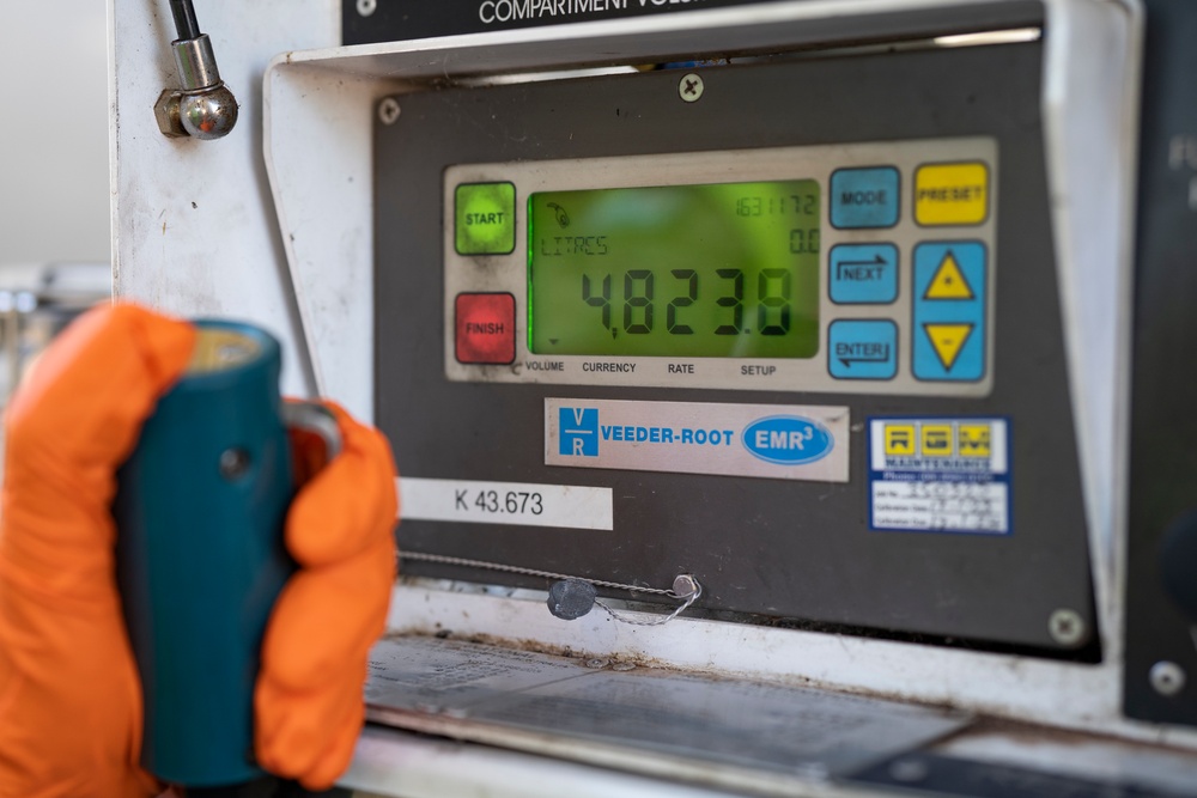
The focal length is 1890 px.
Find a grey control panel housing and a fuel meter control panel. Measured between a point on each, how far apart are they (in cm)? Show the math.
Grey control panel housing: pixel (752, 515), depth ≈ 64.7 cm
Fuel meter control panel: pixel (740, 340), depth ≈ 64.8 cm
Offset across the image ≈ 6.0 cm
Depth offset = 64.8 - 64.7 = 0.1 cm
Distance = √(offset across the image² + depth offset²) = √(6.0² + 0.1²) = 6.0 cm
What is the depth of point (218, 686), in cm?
55.1
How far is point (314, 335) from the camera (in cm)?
70.6
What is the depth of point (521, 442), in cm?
68.9
